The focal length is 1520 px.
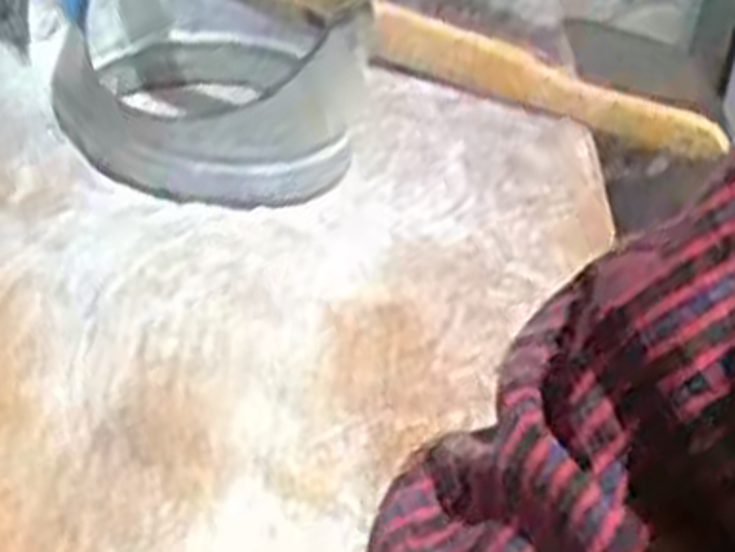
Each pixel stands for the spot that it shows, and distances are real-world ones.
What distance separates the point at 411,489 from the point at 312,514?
0.273 m

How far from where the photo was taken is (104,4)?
3.021 feet

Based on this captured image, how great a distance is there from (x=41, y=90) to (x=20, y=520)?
15.30 inches

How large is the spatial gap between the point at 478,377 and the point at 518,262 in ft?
0.458

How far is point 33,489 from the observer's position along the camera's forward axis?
0.669 meters

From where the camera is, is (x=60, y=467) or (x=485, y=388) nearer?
(x=60, y=467)

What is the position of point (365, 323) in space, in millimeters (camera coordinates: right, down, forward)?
(-1, 25, 809)

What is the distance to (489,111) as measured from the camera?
1.037 m

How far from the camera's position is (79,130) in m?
0.912

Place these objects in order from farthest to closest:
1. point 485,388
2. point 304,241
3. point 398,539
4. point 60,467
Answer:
point 304,241 > point 485,388 > point 60,467 > point 398,539

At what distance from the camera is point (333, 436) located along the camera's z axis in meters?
0.723

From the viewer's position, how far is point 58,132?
0.945 metres

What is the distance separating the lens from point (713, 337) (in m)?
0.364

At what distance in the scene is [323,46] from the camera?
86.0cm

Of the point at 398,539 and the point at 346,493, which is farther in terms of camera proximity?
the point at 346,493

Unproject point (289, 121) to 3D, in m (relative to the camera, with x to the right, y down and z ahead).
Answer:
(-0.046, -0.090, 0.895)

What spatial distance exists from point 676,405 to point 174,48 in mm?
661

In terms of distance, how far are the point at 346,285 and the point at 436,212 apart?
0.108 m

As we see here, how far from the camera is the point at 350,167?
3.076 ft

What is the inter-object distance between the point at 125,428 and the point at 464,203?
1.004 ft

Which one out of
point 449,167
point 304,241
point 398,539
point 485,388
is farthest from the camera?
point 449,167

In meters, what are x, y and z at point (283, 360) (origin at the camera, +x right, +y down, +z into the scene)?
(-0.043, 0.043, 0.771)

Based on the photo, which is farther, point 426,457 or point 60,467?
point 60,467
